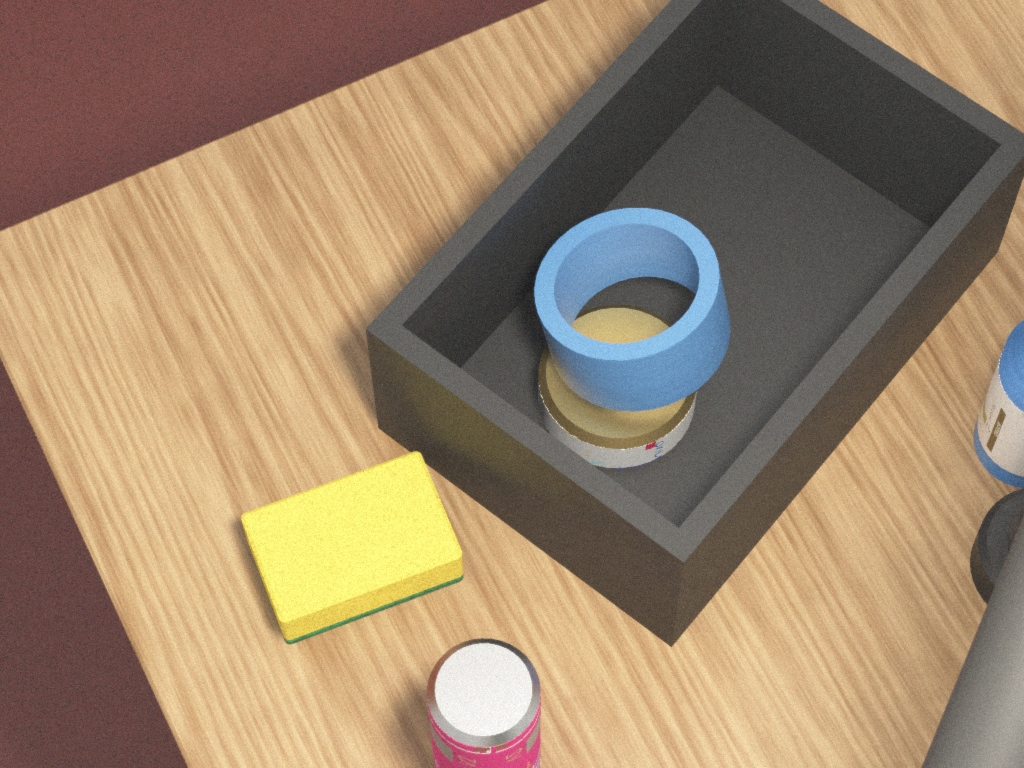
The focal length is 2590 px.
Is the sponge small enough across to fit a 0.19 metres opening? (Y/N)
Y
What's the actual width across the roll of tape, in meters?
0.09
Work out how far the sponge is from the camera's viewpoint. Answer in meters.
1.34
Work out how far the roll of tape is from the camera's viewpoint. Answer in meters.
1.38
